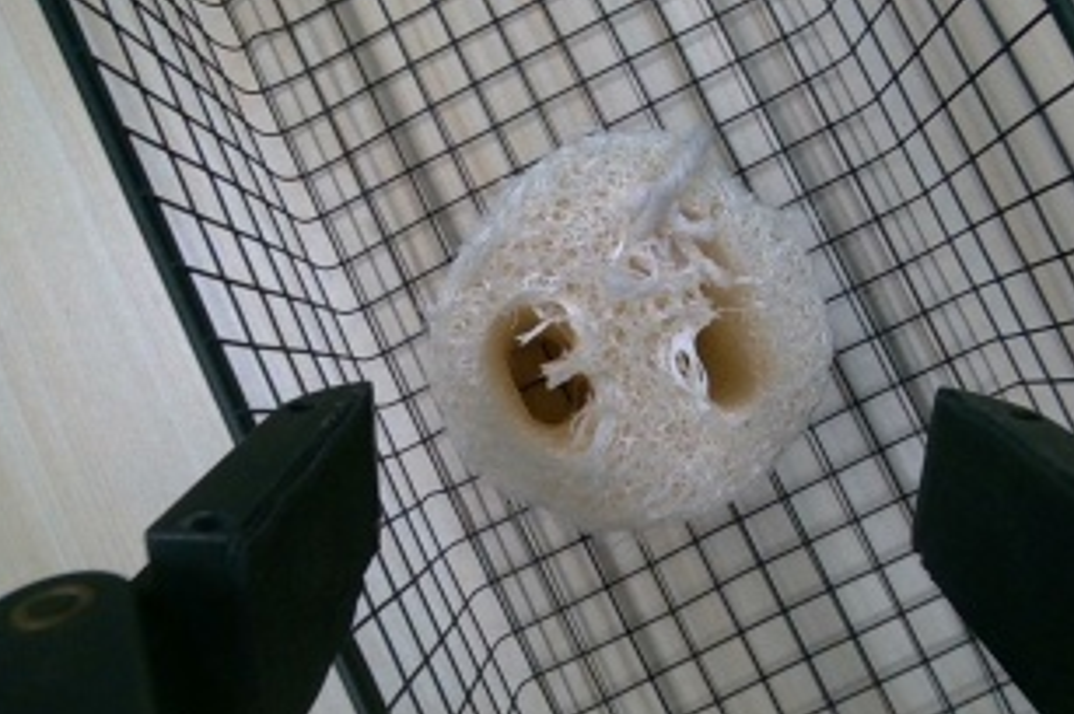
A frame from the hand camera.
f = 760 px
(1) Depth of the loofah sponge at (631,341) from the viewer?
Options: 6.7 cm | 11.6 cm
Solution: 11.6 cm
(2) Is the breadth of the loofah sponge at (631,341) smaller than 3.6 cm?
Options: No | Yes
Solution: No
